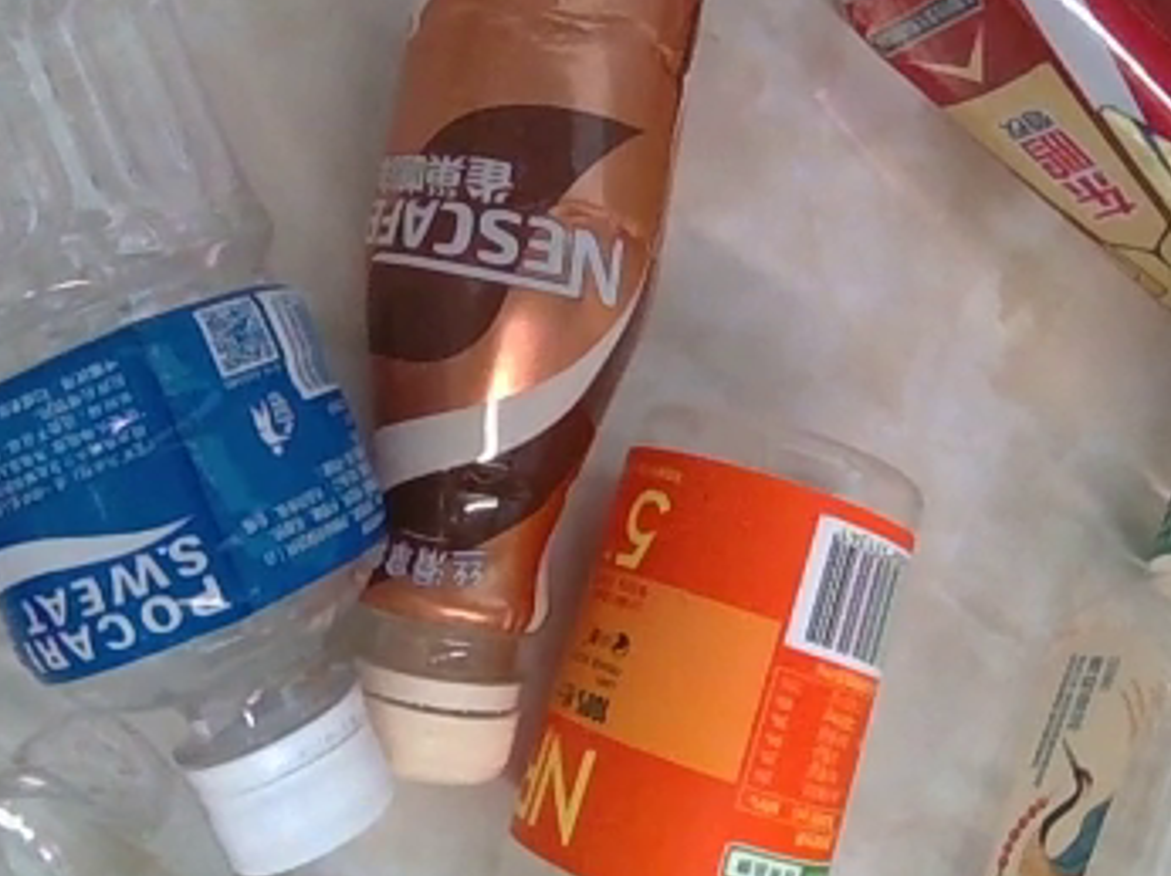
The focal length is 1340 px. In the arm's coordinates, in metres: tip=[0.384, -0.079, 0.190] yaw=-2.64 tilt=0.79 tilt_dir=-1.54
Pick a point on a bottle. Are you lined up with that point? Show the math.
Bottle: at (143, 441)
Going straight down, the gripper lands at: (224, 667)
Error right in the image ≈ -0.015 m
Error up in the image ≈ 0.032 m
Image right, in the arm's axes = (cos(yaw), sin(yaw)) = (cos(-2.64), sin(-2.64)) = (-0.877, -0.481)
Image up, in the arm's axes = (-sin(yaw), cos(yaw)) = (0.481, -0.877)
Move = error right × image right + error up × image up = -0.015 × (-0.877, -0.481) + 0.032 × (0.481, -0.877) = (0.029, -0.021) m
New position = tip + move = (0.384, -0.079) + (0.029, -0.021) = (0.413, -0.100) m
Distance to move = √(0.029² + (-0.021)²) = 0.036 m
Lined up (within 0.02 m)? 0.036 ≥ 0.02, so no
